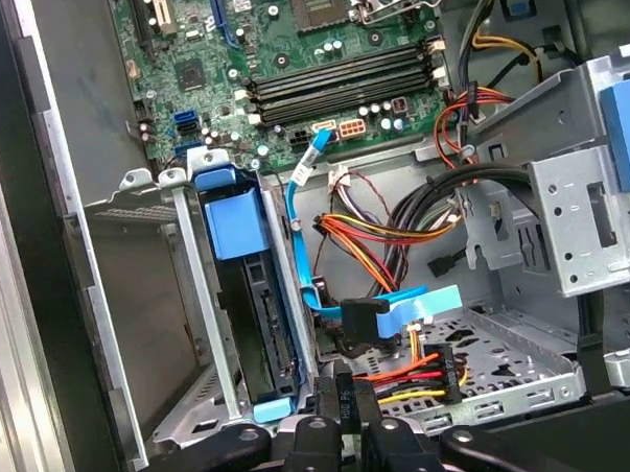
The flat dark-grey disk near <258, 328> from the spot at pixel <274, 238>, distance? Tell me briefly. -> roughly 1.6in
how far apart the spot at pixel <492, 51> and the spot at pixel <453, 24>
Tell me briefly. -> Roughly 1.5in in a straight line.
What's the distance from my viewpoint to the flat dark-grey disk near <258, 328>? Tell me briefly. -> Depth: 7.4in.
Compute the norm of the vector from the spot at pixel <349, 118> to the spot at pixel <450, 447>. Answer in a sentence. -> It comes to 10.3in.
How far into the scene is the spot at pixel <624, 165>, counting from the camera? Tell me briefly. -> Close to 6.7in.
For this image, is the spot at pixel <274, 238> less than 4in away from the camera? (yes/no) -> no
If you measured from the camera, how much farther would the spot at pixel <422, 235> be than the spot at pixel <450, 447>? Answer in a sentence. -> The spot at pixel <422, 235> is farther by 6.4in.
